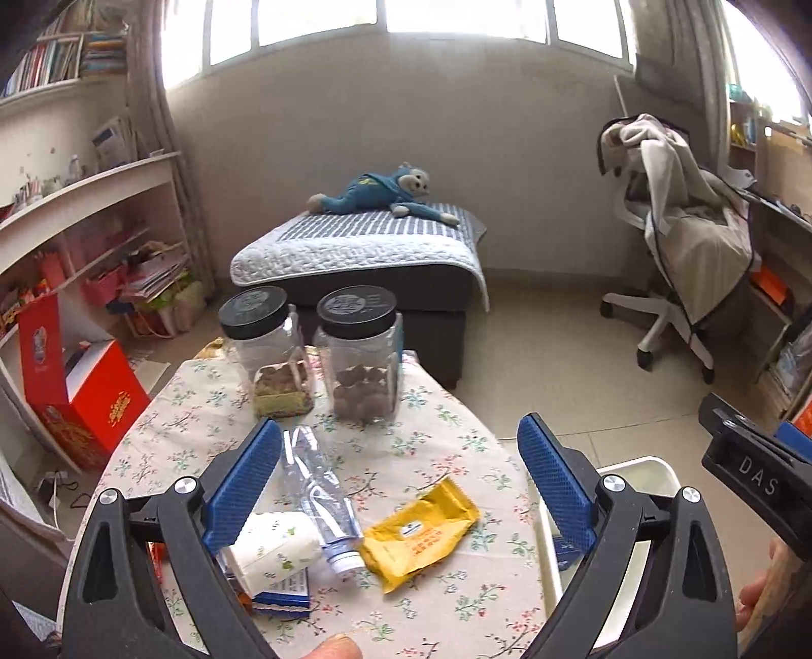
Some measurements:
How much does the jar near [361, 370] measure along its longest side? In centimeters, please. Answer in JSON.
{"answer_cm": 18.2}
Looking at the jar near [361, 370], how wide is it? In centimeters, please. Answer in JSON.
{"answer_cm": 9.8}
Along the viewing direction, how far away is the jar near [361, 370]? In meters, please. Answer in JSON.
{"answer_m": 0.362}
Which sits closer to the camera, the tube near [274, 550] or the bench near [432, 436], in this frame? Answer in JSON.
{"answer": "tube"}
